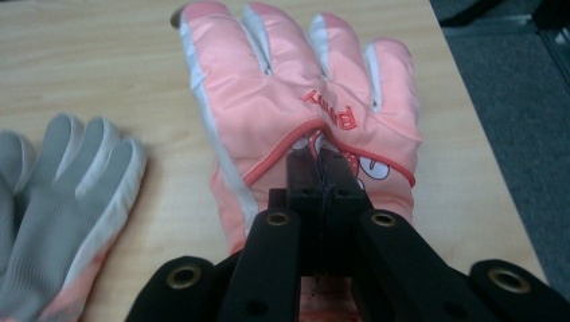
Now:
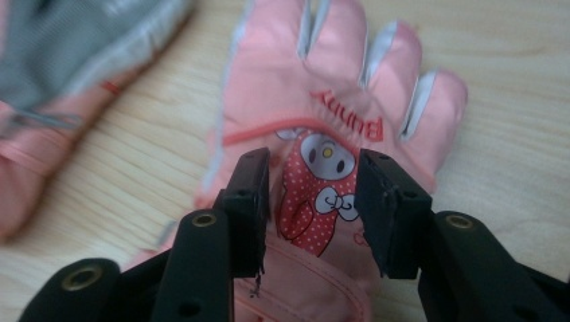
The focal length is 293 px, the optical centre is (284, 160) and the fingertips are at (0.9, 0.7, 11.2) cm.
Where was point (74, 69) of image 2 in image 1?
[68, 262]
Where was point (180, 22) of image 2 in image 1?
[142, 176]
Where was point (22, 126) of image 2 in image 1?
out of view
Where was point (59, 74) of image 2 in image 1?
[55, 272]
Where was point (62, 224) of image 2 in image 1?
out of view
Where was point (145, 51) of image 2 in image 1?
[122, 215]
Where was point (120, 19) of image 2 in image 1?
[92, 197]
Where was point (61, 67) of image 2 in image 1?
[54, 265]
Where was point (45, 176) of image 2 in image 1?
out of view
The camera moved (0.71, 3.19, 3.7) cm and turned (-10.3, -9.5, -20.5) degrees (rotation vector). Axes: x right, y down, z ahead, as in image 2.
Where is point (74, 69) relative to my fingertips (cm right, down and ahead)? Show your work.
Match in image 1: (68, 262)
Lens distortion: small
Without the rotation = (68, 262) rotated by (10.3, 9.5, 20.5) degrees = (128, 137)
Shift in y = 137 - 69 = 68 px
Pixels from centre = 137 - 160 = -23 px
Depth = (focal length * move down - pixels from centre * move ahead) / shift = (293 * 3.19 - (-23) * 3.7) / 68 = (934.67 - (-85.1)) / 68 = 1019.77 / 68 = 15.0 cm
Right of the camera ~ -10.9 cm
Down from the camera ~ -4.7 cm
From the fingertips = (right, down, depth) - fingertips = (-10.9, -4.7, 15.0) - (0.9, 0.7, 11.2) = (-11.8, -5.4, 3.8) cm
Would the fingertips close on that exact spot? no
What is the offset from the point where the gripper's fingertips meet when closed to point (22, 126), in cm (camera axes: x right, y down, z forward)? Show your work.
Match in image 1: out of view, so can't triangulate
Depth ~ 14.0 cm
Right of the camera ~ -12.7 cm
Down from the camera ~ -1.6 cm
From the fingertips = (right, down, depth) - fingertips = (-12.7, -1.6, 14.0) - (0.9, 0.7, 11.2) = (-13.6, -2.3, 2.8) cm
Would the fingertips close on that exact spot? no
